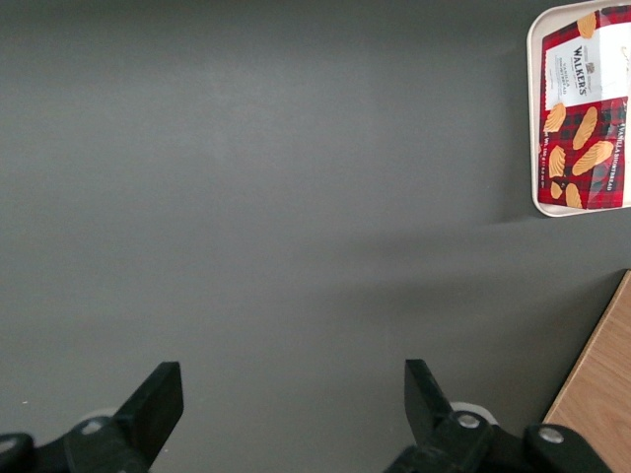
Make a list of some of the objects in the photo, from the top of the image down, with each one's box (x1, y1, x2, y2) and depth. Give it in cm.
- white tray: [526, 0, 628, 217], 48.0 cm
- red shortbread package: [536, 6, 631, 210], 42.5 cm
- brown wooden board: [544, 271, 631, 473], 51.4 cm

